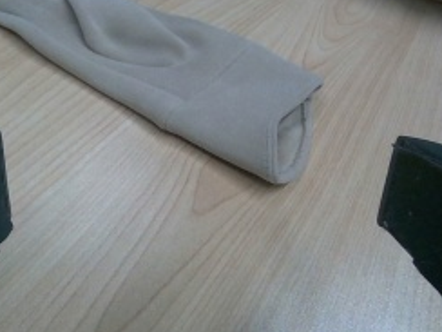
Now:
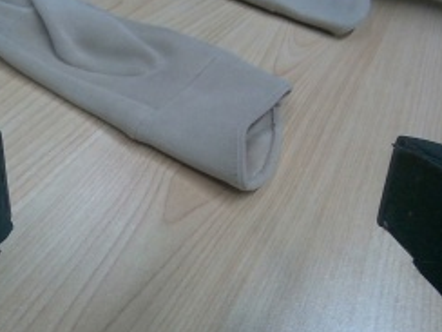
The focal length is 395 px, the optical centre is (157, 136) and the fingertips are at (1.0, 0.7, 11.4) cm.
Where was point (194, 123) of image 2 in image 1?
[225, 115]
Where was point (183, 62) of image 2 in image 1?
[213, 54]
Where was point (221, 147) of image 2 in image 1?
[252, 140]
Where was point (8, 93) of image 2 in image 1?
[38, 80]
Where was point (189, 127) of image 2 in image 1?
[219, 119]
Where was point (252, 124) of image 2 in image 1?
[283, 117]
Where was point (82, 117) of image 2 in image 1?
[111, 106]
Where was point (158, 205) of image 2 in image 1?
[188, 196]
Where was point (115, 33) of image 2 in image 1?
[144, 23]
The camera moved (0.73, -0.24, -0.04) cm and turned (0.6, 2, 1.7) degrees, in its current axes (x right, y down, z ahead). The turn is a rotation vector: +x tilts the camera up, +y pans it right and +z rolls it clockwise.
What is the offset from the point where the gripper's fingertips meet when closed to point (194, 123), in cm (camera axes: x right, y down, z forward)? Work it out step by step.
Match in image 1: (225, 115)
Lens distortion: small
With the camera's turn undone = (225, 115) rotated by (-0.6, -2, -1.7) degrees = (210, 117)
Parallax in x = 210 - 194 = 16 px
Pixels from centre = 210 - 157 = 53 px
Depth = (focal length * move right - pixels from centre * move ahead) / parallax = (395 * 0.73 - 53 * (-0.04)) / 16 = (288.35 - (-2.12)) / 16 = 290.47 / 16 = 18.2 cm
Right of the camera = (x - centre x) * depth / focal length = (194 - 157) * 18.2 / 395 = 1.7 cm
Down from the camera = (y - centre y) * depth / focal length = (123 - 136) * 18.2 / 395 = -0.6 cm
Offset = (right, down, depth) - fingertips = (1.7, -0.6, 18.2) - (1.0, 0.7, 11.4) = (0.7, -1.3, 6.8) cm
Between the fingers? no
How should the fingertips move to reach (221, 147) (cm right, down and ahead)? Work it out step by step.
Match in image 1: (252, 140)
Lens distortion: small
With the camera's turn undone = (252, 140) rotated by (-0.6, -2, -1.7) degrees = (238, 141)
Parallax in x = 238 - 221 = 17 px
Pixels from centre = 238 - 157 = 81 px
Depth = (focal length * move right - pixels from centre * move ahead) / parallax = (395 * 0.73 - 81 * (-0.04)) / 17 = (288.35 - (-3.24)) / 17 = 291.59 / 17 = 17.2 cm
Right of the camera = (x - centre x) * depth / focal length = (221 - 157) * 17.2 / 395 = 2.8 cm
Down from the camera = (y - centre y) * depth / focal length = (147 - 136) * 17.2 / 395 = 0.5 cm
Offset = (right, down, depth) - fingertips = (2.8, 0.5, 17.2) - (1.0, 0.7, 11.4) = (1.8, -0.2, 5.8) cm
Between the fingers? no
